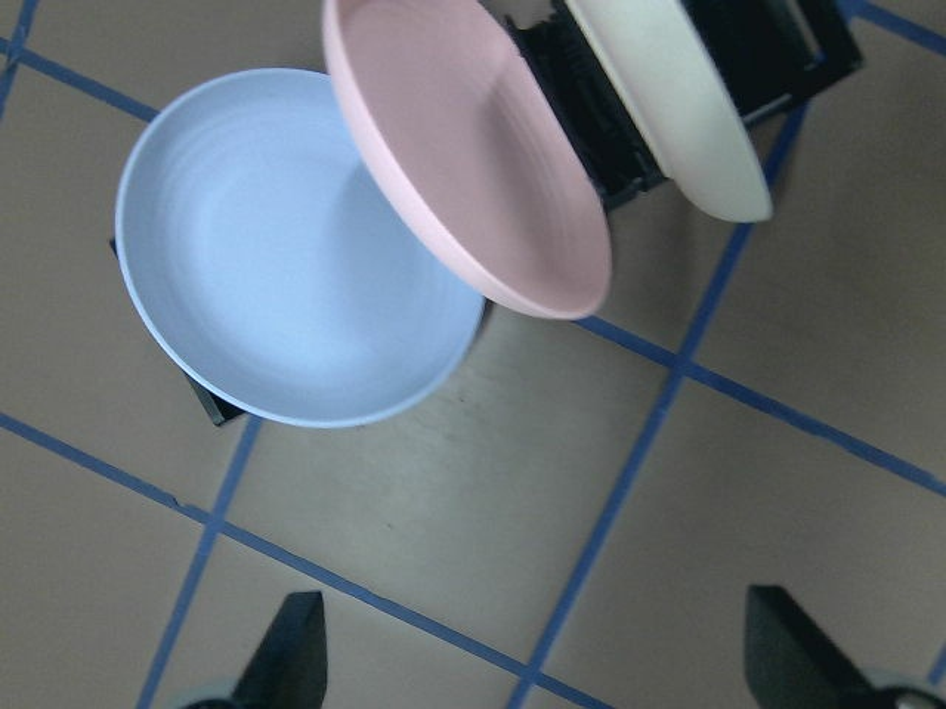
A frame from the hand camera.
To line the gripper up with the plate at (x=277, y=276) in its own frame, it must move 7.9 centimeters up.
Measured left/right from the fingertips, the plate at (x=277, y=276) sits 13.5 centimeters to the left.
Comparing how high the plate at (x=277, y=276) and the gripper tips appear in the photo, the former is higher.
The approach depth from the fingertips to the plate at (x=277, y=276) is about 26.8 centimeters.
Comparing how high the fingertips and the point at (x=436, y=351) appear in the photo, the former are lower.
